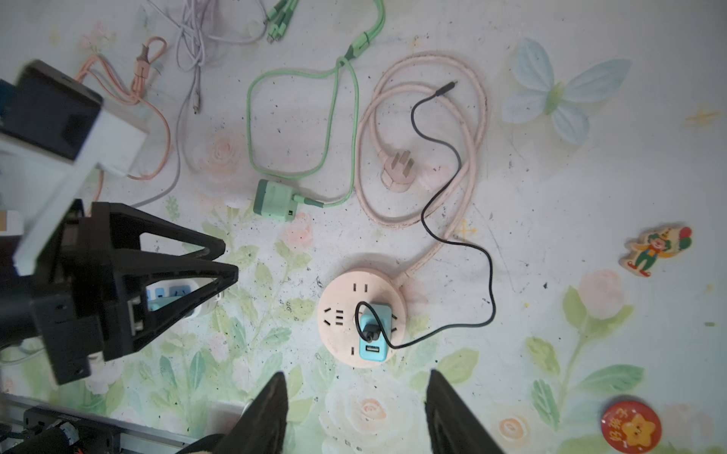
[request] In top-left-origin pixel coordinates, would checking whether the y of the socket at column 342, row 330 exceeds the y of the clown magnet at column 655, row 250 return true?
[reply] yes
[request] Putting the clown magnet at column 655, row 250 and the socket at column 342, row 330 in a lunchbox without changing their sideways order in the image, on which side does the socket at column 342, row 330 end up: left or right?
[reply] left
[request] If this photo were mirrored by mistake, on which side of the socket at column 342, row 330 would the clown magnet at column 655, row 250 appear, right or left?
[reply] left
